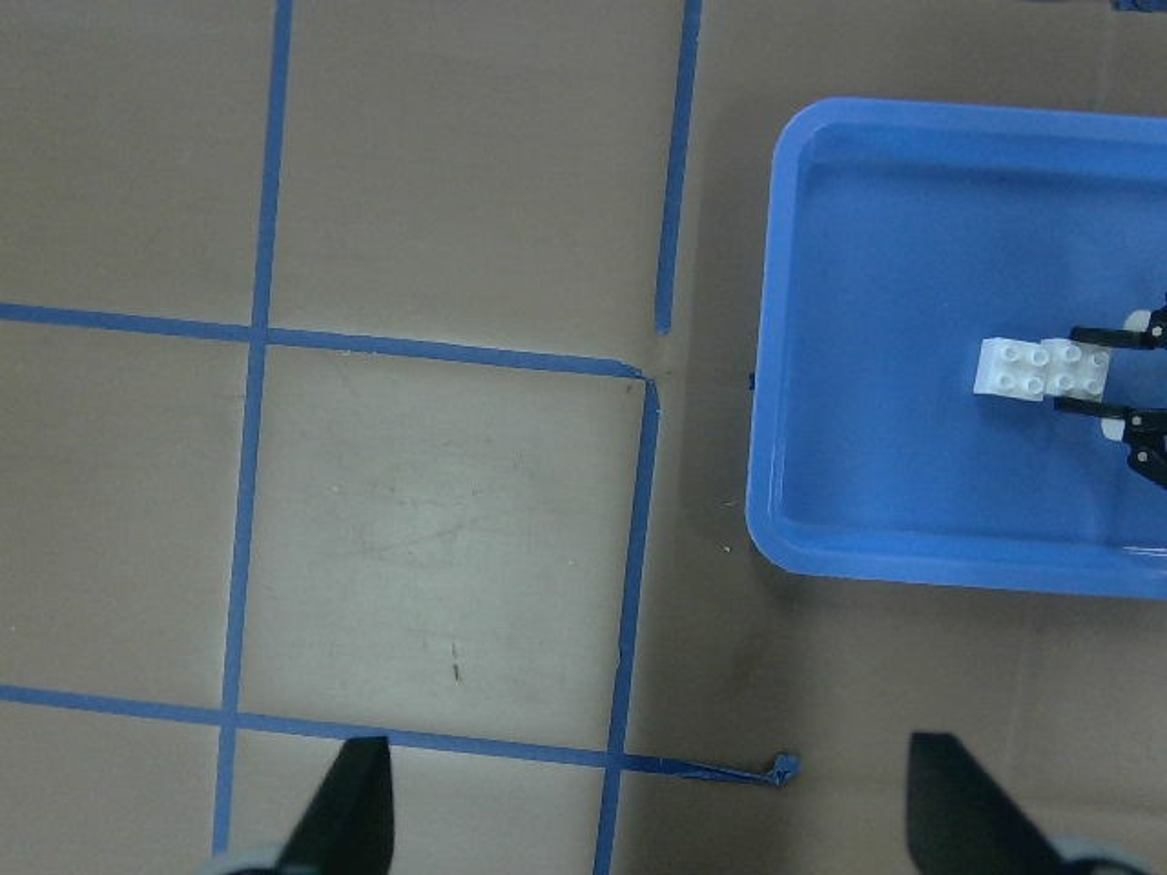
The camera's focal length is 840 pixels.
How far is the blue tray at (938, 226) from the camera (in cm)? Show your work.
Actual span ≈ 26.2 cm
Edges: (954, 583), (985, 108)
Span in pixels = √((985 − 954)² + (583 − 108)²) = 476 px
Depth = focal length × actual span / span in pixels = 840 × 26.2 / 476 = 46.2 cm
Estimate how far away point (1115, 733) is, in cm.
50.7
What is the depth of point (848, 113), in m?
0.46
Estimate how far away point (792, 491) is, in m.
0.50
